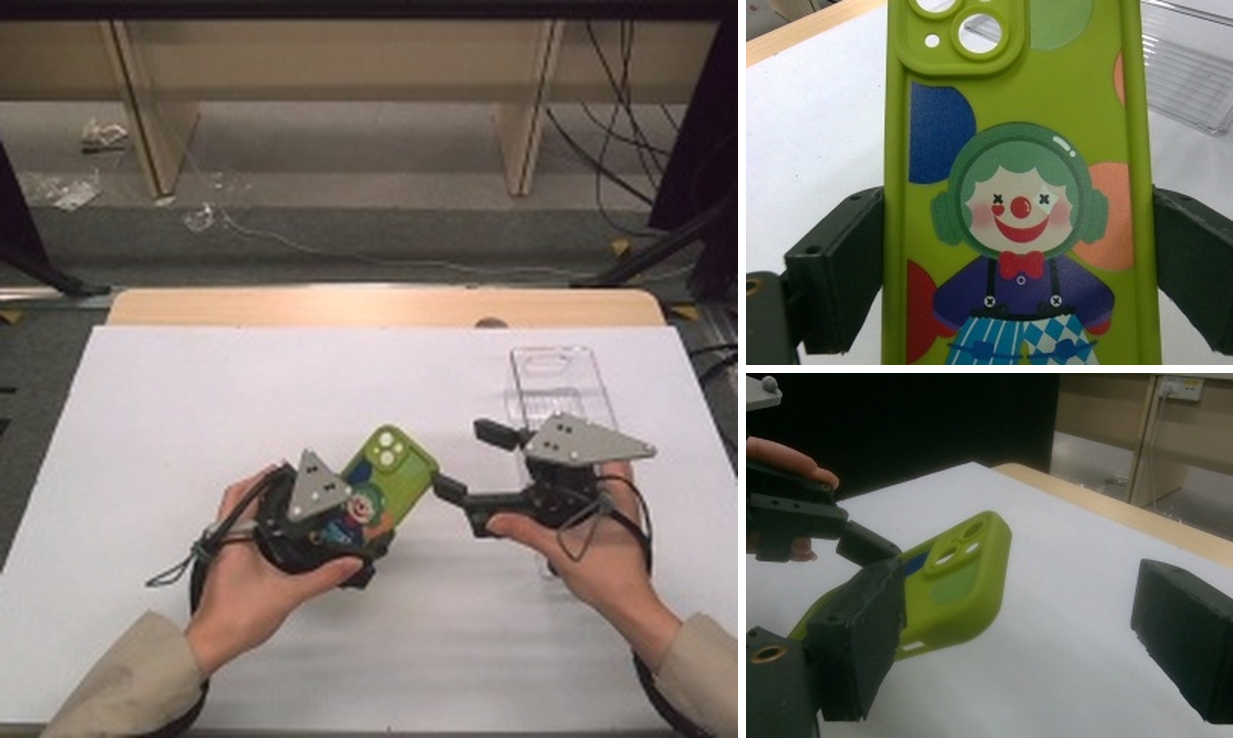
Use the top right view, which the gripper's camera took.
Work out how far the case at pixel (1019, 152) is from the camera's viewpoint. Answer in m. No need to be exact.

Around 0.08 m.

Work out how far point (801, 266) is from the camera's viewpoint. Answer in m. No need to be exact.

Around 0.06 m.

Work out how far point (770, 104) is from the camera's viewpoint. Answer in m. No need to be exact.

Around 0.27 m.

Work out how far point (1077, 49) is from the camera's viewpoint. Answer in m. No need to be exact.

Around 0.09 m.

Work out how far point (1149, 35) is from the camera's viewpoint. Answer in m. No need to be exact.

Around 0.31 m.

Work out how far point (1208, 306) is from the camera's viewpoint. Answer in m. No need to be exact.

Around 0.07 m.

